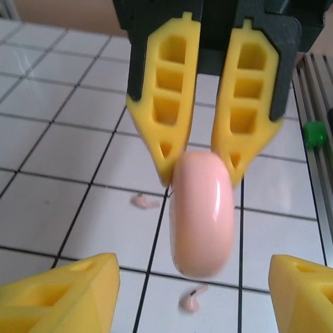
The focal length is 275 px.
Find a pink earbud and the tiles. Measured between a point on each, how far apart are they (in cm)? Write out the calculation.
Pink earbud: pixel (143, 202), depth ~ 34.6 cm
Tiles: pixel (39, 159), depth ~ 37.7 cm
Gap across the image ~ 15.9 cm
Depth gap = 37.7 - 34.6 = 3.1 cm
Total distance = sqrt(gap across the image**2 + depth gap**2) = sqrt(15.9**2 + 3.1**2) = 16.2 cm
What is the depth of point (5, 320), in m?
0.057
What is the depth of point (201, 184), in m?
0.092
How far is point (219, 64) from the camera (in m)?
0.157
